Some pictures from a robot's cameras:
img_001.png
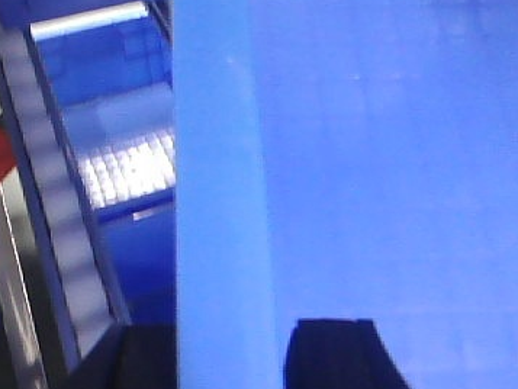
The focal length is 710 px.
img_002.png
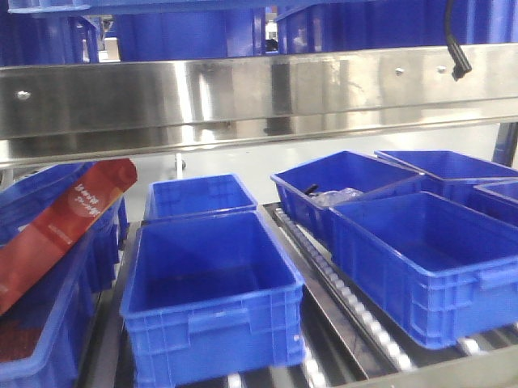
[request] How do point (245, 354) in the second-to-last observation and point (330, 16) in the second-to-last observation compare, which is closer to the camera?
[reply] point (245, 354) in the second-to-last observation
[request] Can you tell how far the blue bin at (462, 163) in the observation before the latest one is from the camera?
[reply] about 303 millimeters
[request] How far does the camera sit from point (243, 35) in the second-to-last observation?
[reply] about 153 millimeters
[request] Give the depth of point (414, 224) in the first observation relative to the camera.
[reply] about 292 millimeters
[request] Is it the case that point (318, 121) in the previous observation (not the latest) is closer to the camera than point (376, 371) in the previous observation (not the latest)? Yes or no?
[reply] no
